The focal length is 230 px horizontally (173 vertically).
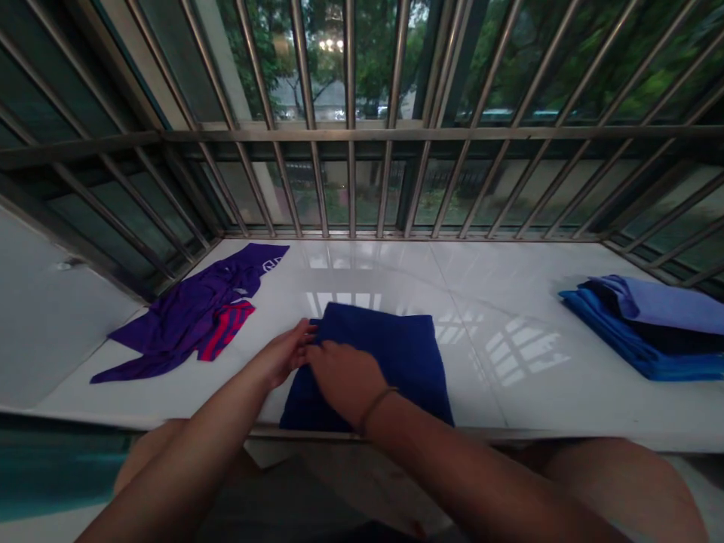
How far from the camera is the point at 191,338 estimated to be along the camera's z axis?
1.675ft

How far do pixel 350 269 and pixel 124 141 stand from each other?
0.831m

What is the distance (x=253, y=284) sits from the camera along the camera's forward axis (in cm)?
64.9

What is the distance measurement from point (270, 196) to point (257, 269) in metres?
1.897

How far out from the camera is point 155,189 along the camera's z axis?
58.8 centimetres

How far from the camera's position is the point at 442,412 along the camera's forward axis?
0.409 metres

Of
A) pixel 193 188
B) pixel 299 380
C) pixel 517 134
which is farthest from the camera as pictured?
pixel 193 188

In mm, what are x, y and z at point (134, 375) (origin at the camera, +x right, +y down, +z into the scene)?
(-449, 269, 452)

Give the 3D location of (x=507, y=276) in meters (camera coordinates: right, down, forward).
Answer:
(0.624, 0.027, 1.036)

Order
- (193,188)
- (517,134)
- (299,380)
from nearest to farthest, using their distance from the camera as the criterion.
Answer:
(299,380), (517,134), (193,188)

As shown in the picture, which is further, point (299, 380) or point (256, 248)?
point (256, 248)

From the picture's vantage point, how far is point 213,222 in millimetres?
827

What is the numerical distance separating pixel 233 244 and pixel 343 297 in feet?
2.118

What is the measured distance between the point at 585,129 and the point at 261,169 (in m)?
2.067

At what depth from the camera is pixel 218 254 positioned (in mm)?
789

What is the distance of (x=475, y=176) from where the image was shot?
75.6cm

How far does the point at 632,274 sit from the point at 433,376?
821 mm

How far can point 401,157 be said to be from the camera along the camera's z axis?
26.96 inches

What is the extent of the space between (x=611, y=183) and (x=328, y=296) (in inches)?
47.38

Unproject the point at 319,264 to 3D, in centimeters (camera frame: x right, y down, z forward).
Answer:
(-18.6, -4.5, 101.1)

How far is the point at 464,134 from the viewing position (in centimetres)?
57.2

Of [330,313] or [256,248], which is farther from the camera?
[256,248]

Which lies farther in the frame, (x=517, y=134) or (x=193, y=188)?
(x=193, y=188)
